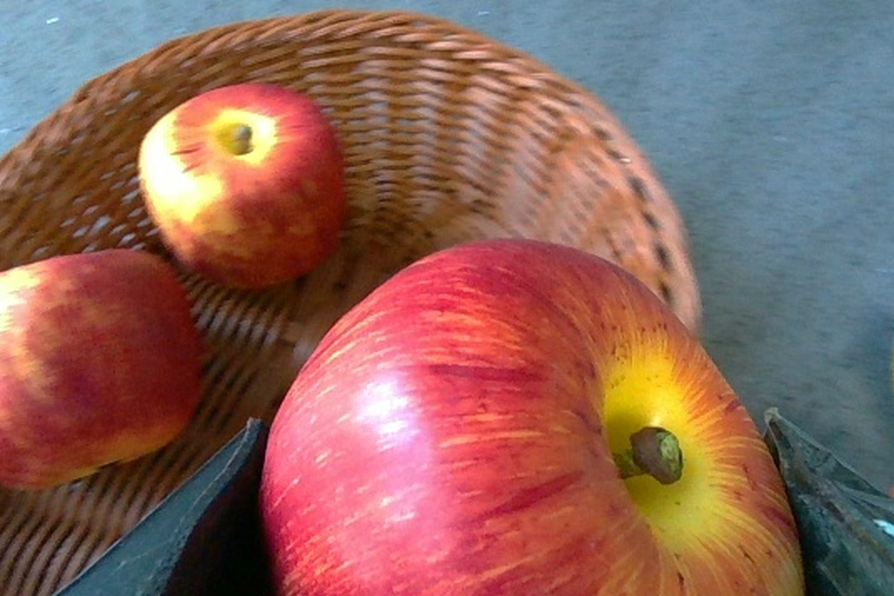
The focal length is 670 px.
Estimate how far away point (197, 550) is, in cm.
7.1
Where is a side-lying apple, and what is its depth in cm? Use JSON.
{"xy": [55, 366], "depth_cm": 17.1}
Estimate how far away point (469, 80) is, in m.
0.259
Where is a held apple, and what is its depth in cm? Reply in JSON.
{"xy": [487, 463], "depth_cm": 6.9}
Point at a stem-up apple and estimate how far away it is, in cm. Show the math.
Pixel: (241, 182)
Endpoints: (151, 218), (343, 155)
Span in pixels = √((343 - 151)² + (218 - 155)²) = 202 px
Physical span ≈ 6.8 cm
Depth = focal length × physical span / span in pixels = 670 × 6.8 / 202 = 22.6 cm
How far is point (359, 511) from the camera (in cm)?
7.0
